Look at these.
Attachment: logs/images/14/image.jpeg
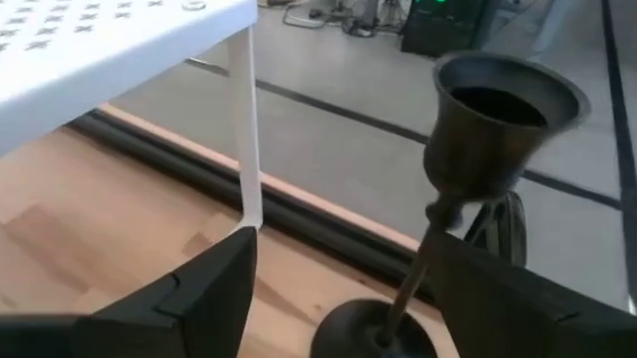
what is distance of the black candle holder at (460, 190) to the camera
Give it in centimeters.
9.1 centimeters

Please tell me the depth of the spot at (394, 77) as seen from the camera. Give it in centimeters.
216.8 centimeters

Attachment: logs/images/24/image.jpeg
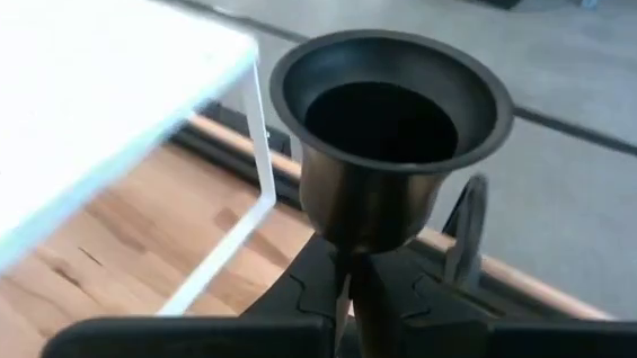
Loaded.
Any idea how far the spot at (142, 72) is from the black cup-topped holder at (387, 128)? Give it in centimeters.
14.6 centimeters

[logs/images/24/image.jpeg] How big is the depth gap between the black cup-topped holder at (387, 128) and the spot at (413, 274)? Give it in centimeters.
2.2 centimeters

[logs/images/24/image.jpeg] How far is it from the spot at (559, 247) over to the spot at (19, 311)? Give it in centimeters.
140.9 centimeters

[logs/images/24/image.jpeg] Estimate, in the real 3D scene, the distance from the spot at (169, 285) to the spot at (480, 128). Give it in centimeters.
26.0 centimeters

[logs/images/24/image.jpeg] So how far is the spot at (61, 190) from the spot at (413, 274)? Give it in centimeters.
13.8 centimeters

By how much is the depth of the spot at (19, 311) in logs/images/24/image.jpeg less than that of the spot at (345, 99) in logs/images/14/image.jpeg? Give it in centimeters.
169.1 centimeters

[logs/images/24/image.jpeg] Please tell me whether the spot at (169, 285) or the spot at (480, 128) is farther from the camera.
the spot at (169, 285)

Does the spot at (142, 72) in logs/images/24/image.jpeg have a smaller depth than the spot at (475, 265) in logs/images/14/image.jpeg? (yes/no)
no

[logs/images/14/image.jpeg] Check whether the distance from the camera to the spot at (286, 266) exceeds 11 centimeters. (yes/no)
yes

